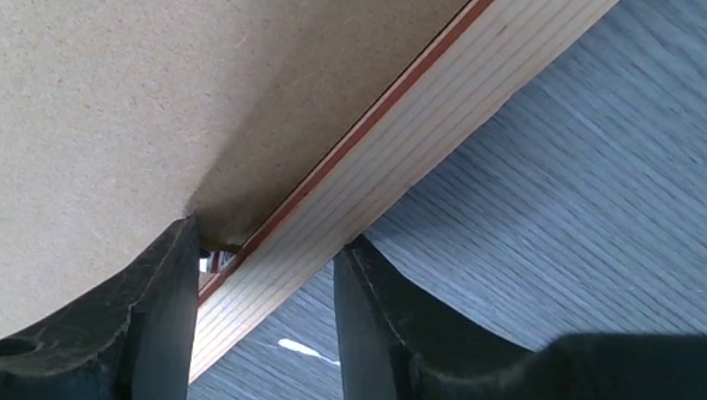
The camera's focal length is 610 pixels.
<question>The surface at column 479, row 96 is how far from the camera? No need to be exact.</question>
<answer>~0.12 m.</answer>
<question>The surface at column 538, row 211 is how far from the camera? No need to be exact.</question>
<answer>~0.14 m.</answer>
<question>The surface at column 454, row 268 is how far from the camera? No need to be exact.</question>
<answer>~0.16 m.</answer>
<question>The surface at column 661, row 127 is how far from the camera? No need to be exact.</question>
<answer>~0.13 m.</answer>
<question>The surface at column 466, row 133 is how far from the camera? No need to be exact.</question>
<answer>~0.12 m.</answer>
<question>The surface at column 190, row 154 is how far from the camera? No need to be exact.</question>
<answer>~0.14 m.</answer>
